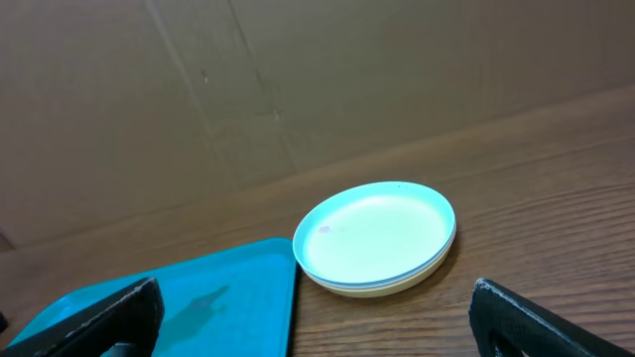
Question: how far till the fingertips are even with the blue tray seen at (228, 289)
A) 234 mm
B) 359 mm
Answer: A) 234 mm

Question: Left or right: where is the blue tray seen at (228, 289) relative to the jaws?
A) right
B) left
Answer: B) left

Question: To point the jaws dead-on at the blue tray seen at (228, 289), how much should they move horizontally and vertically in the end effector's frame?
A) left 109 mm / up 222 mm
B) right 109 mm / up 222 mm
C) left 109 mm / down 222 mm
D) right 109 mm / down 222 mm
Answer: C) left 109 mm / down 222 mm

